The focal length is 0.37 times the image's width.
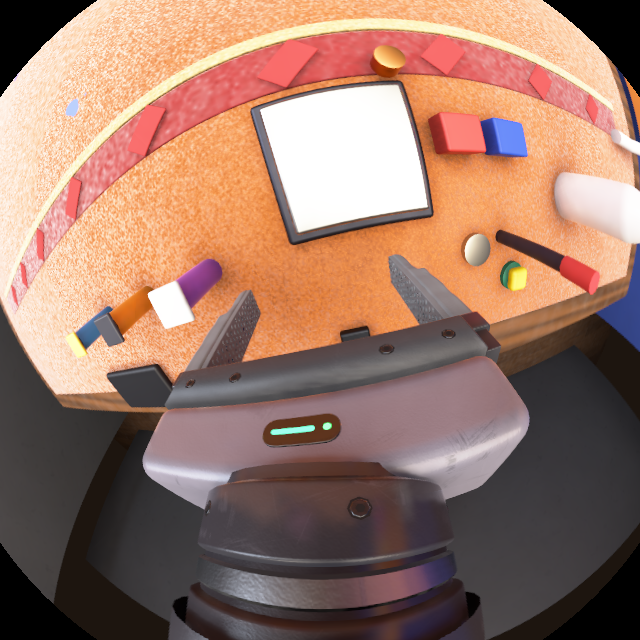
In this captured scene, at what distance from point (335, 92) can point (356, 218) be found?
4.42 inches

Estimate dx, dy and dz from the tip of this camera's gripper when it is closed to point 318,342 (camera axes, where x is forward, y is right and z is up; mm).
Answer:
(85, -3, -53)

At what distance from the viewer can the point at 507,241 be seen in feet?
0.591

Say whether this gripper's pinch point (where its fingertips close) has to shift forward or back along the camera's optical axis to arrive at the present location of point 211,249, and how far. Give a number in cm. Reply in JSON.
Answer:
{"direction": "forward", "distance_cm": 2.9}

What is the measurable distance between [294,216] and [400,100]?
138 mm

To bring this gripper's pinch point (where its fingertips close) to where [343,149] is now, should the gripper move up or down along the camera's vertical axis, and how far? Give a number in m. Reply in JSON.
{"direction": "up", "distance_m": 0.106}

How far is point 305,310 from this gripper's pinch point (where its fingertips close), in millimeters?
69

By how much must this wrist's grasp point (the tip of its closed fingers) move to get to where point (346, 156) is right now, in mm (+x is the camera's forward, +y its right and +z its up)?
(-31, 20, 101)

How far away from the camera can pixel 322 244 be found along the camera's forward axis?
8.37 inches

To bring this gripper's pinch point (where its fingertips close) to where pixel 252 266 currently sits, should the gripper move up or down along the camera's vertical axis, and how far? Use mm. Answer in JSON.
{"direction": "up", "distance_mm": 26}

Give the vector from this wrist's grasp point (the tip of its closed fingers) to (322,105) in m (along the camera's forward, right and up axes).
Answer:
(-0.054, 0.001, 0.140)

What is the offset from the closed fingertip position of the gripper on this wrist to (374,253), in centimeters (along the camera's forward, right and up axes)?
(3.3, 5.2, 3.7)

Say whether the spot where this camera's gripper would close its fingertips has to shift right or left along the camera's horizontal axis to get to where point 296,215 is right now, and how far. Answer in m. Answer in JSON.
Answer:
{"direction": "left", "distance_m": 0.020}

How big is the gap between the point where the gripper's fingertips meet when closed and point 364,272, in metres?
0.064

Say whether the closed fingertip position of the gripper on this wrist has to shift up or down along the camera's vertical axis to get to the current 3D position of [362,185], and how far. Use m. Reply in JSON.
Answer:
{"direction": "up", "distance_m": 0.080}

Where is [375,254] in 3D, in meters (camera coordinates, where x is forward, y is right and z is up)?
(0.217, 0.054, 0.063)

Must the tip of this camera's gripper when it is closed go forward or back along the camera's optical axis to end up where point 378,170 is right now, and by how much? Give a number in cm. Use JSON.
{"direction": "back", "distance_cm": 2.6}

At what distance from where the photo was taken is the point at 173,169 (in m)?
0.167

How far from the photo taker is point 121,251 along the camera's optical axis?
20.6cm

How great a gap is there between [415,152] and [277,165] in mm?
113
